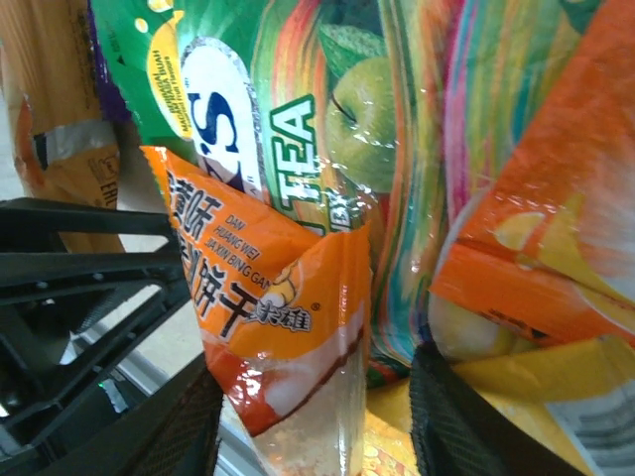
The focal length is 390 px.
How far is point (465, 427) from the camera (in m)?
0.062
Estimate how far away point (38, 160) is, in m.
0.175
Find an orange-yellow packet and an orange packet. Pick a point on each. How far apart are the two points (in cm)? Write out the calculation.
Orange-yellow packet: pixel (281, 293), depth ≈ 7.3 cm
Orange packet: pixel (541, 262), depth ≈ 6.2 cm
Difference across the image ≈ 4.3 cm
Depth difference = 7.3 - 6.2 = 1.1 cm
Total distance = sqrt(difference across the image^2 + depth difference^2) = sqrt(4.3^2 + 1.1^2) = 4.4 cm
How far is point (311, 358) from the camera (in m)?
0.074
